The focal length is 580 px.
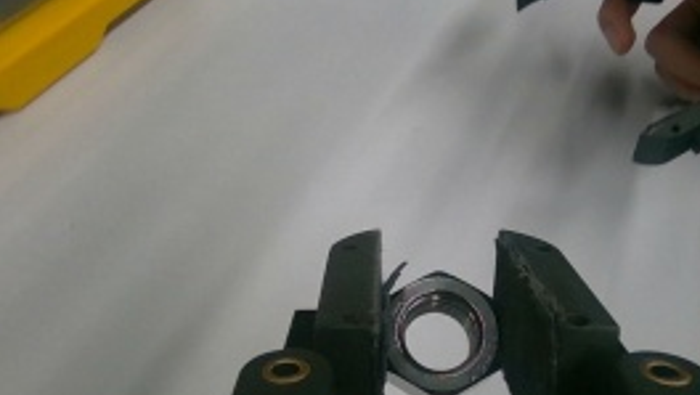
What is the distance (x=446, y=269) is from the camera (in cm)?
24.1

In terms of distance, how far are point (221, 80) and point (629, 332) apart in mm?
218

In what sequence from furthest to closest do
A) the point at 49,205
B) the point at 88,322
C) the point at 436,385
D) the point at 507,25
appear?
the point at 507,25
the point at 49,205
the point at 88,322
the point at 436,385

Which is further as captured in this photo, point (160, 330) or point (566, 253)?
point (566, 253)

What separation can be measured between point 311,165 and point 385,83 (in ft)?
0.226

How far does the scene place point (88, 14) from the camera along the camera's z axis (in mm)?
262

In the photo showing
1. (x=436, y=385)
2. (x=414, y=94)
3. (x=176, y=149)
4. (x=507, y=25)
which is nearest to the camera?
(x=436, y=385)

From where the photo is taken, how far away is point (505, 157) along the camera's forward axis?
0.285 metres

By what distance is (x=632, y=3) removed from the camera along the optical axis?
0.282 meters

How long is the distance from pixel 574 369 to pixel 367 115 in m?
0.222

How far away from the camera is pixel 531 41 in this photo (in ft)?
1.126

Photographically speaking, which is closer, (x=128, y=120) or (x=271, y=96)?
(x=128, y=120)

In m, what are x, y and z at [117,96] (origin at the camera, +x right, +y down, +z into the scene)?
(-0.102, -0.044, 0.265)

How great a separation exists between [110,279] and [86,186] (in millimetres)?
43

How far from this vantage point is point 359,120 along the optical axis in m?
0.282

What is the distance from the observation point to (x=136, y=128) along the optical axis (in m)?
0.256

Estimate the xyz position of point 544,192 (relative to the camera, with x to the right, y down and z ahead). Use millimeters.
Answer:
(95, -3, 276)

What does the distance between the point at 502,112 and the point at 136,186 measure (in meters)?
0.183

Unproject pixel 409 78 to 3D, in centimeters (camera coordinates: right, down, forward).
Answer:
(3.2, -6.2, 30.6)

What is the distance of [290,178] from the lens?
255mm

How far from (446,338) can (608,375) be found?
0.157 meters

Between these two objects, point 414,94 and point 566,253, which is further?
point 414,94

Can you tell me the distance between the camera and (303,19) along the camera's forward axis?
31.7 centimetres
